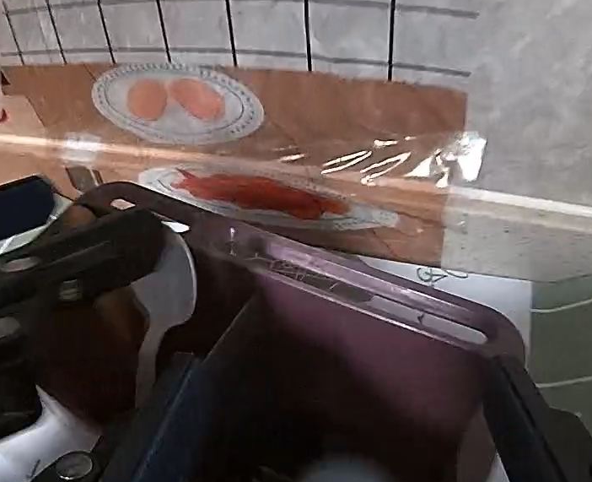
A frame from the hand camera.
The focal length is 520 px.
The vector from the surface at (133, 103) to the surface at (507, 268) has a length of 9.7 inches.
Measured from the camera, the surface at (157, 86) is 11.3 inches away.
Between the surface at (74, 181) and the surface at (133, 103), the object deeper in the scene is the surface at (74, 181).
